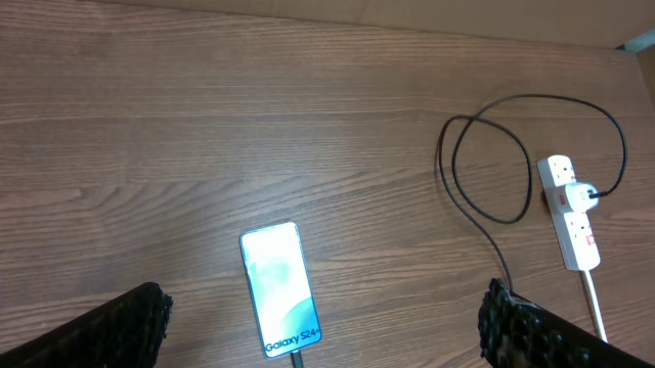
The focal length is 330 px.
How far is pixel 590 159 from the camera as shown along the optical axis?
672 millimetres

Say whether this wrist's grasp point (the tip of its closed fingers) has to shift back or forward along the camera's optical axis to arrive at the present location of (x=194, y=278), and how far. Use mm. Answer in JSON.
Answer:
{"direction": "forward", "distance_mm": 311}

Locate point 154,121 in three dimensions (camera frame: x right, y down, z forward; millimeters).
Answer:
(-227, -83, 431)

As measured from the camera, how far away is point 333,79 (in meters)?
0.53

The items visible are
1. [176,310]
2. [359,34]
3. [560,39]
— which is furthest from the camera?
[560,39]

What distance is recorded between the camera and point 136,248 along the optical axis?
394 millimetres

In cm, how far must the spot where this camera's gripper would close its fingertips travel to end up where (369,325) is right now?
40.4

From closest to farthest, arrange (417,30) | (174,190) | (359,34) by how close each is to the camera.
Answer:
(174,190), (359,34), (417,30)

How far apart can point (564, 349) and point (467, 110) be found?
594mm

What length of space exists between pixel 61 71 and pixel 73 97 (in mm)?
37

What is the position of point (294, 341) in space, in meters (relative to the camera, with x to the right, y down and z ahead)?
(-0.043, 0.198, 0.417)

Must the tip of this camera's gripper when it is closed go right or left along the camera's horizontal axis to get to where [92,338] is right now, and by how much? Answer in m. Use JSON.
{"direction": "left", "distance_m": 0.048}

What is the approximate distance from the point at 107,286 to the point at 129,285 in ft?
0.07

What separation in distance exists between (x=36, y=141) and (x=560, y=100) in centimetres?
88.5

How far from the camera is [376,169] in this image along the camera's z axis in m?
0.52

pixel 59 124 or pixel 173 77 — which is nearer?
pixel 59 124

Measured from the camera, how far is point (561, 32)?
683 millimetres

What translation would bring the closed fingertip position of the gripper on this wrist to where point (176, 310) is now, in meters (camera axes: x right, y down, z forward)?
(-0.180, 0.116, 0.298)

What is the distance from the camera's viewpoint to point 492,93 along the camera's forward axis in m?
0.63

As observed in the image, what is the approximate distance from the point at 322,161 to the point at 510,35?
0.49m

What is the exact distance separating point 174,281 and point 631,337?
787 mm

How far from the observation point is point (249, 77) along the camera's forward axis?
484 millimetres

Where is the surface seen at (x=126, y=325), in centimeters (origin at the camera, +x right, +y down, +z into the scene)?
(-4.8, 3.4, 7.9)

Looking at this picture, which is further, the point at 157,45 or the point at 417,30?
the point at 417,30

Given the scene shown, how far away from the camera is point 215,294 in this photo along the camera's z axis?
1.343 ft

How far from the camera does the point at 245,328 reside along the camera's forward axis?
0.41 metres

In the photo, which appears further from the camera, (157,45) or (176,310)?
(157,45)
